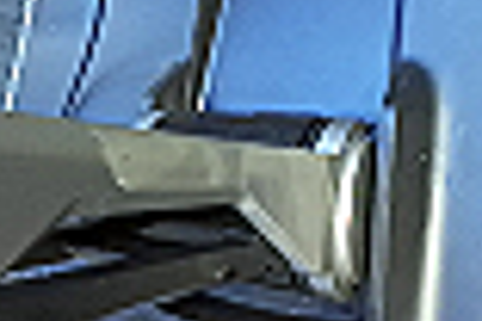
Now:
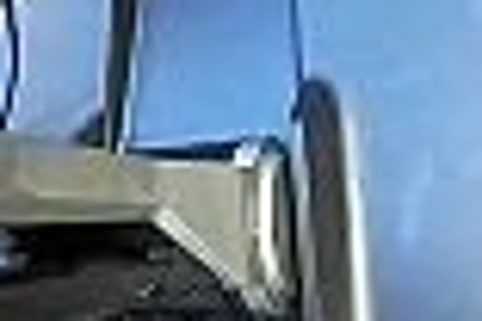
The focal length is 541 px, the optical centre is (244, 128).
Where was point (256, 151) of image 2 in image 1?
[343, 137]
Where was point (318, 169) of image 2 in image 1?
[404, 158]
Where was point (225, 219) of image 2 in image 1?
[305, 207]
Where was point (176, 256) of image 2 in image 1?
[254, 240]
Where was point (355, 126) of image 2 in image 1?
[449, 118]
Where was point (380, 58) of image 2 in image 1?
out of view
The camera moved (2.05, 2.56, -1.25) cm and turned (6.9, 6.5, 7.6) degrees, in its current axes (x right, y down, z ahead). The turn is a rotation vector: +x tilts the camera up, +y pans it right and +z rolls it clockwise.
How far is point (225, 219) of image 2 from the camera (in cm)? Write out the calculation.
Same point in image 1: (305, 207)
Lens distortion: small
Corrected for the turn = (305, 207) rotated by (-6.9, -6.5, -7.6) degrees = (259, 269)
Disparity in y = 269 - 219 = 50 px
Pixels from centre = 269 - 128 = 141 px
Depth = (focal length * move down - pixels from centre * move ahead) / disparity = (541 * 2.56 - 141 * (-1.25)) / 50 = (1384.96 - (-176.25)) / 50 = 1561.21 / 50 = 31.2 cm
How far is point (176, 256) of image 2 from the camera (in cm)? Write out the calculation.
Same point in image 1: (254, 240)
Lens distortion: small
Corrected for the turn = (254, 240) rotated by (-6.9, -6.5, -7.6) degrees = (212, 312)
Disparity in y = 312 - 256 = 56 px
Pixels from centre = 312 - 128 = 184 px
Depth = (focal length * move down - pixels from centre * move ahead) / disparity = (541 * 2.56 - 184 * (-1.25)) / 56 = (1384.96 - (-230)) / 56 = 1614.96 / 56 = 28.8 cm
